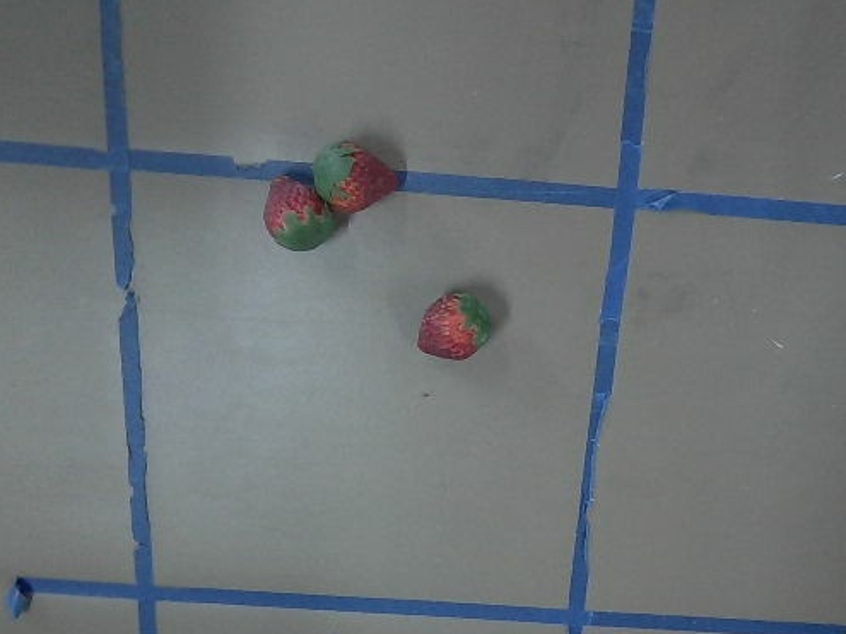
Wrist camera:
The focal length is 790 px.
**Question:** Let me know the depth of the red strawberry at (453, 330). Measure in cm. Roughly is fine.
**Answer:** Approximately 37 cm.

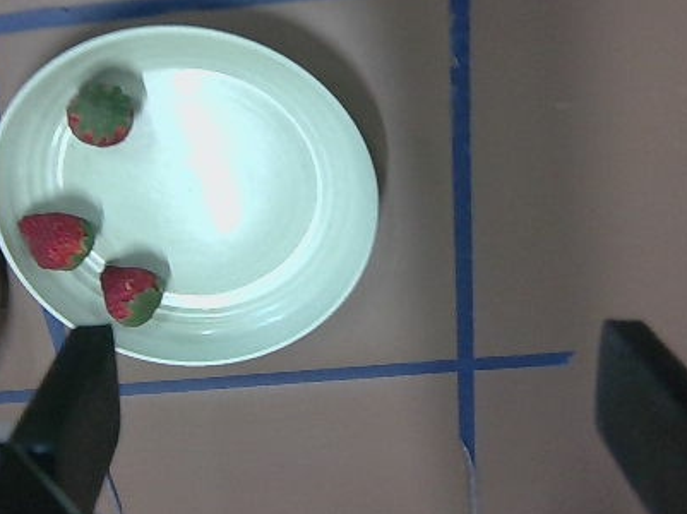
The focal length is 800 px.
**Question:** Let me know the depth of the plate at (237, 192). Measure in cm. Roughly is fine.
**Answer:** Approximately 42 cm.

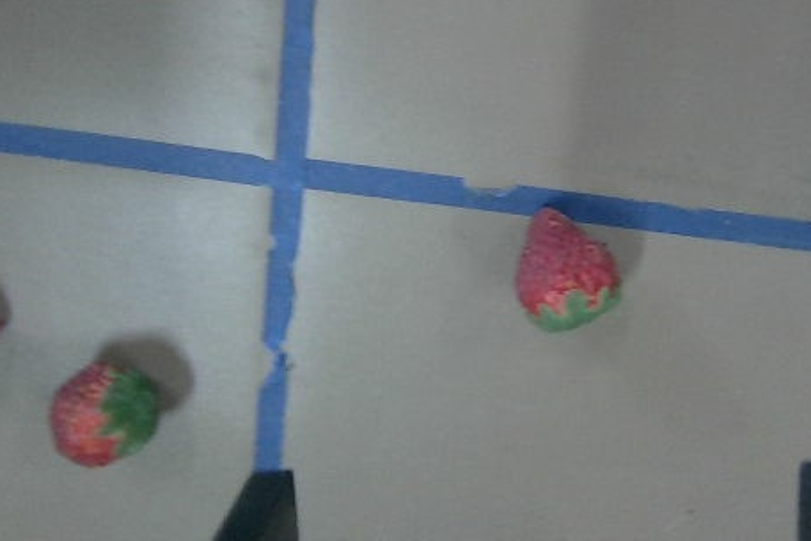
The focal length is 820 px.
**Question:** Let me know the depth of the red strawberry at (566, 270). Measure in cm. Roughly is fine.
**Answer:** Approximately 23 cm.

